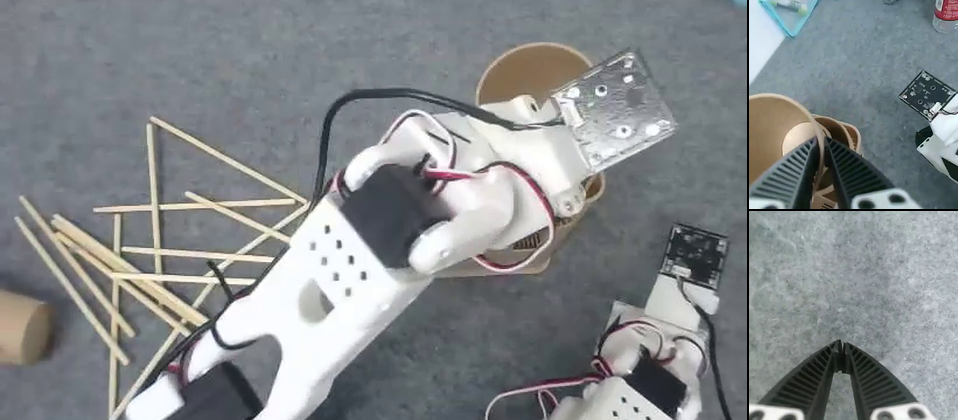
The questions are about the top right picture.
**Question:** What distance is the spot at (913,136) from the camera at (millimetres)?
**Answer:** 391 millimetres

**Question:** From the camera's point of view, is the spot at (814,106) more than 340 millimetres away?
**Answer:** yes

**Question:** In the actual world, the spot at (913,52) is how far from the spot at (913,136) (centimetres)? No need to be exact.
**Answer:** 19 centimetres

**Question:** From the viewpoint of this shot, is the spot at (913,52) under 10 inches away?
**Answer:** no

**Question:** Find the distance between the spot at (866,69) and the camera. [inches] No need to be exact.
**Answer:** 18 inches

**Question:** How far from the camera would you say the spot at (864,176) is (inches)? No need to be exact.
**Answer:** 4 inches

